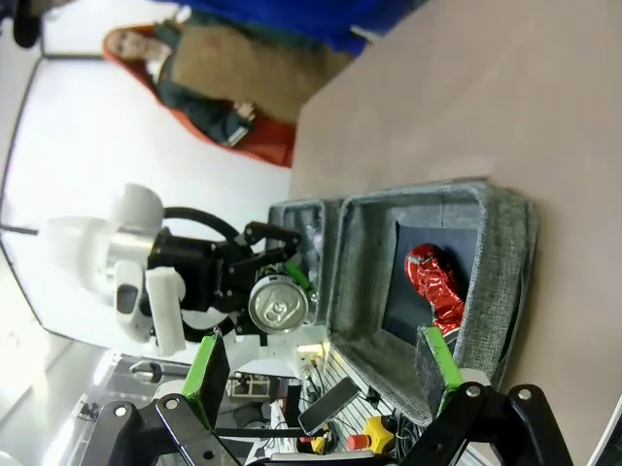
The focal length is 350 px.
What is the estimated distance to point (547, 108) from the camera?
26.9 centimetres

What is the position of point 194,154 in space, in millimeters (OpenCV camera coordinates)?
(-534, -387, 1536)

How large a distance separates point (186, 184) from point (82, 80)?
0.786m

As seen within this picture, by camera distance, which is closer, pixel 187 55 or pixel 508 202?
pixel 508 202

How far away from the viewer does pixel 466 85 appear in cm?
38.9

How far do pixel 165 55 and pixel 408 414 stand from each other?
149.0cm

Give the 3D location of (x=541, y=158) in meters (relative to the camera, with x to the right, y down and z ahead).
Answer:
(0.216, -0.076, 0.278)

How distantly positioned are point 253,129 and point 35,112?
3.799 feet

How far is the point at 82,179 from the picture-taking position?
141.7 cm

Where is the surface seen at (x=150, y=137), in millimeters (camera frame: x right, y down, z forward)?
(-742, -469, 1471)

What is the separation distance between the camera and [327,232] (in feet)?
1.877

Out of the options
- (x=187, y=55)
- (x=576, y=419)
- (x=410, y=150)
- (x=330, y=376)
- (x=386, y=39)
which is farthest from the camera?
(x=187, y=55)

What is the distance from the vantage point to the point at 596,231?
217 millimetres

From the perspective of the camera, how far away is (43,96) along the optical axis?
1.318m

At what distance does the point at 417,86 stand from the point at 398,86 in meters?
0.068

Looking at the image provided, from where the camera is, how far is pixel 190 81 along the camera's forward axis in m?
1.255

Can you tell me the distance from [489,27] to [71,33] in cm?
186.9

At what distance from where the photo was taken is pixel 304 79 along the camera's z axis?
4.329 feet

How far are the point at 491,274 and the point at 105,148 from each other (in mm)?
1670

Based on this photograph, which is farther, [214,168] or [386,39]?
[214,168]

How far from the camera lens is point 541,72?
0.891 feet

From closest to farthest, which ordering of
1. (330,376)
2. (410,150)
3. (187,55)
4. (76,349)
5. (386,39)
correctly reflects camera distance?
(410,150), (386,39), (330,376), (187,55), (76,349)
